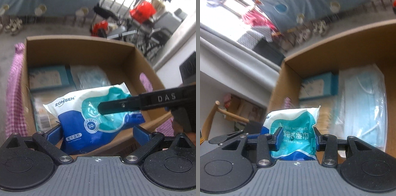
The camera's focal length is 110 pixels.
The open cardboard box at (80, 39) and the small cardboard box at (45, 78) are 5.5 in apart.
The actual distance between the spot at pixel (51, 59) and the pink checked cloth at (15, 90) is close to 5.4 in.
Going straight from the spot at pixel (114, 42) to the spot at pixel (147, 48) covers 41.1 in.
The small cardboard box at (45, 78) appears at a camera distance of 10.9 in.
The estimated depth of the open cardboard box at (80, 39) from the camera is 10.8 in.
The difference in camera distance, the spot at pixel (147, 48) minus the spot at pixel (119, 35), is 7.1 in.
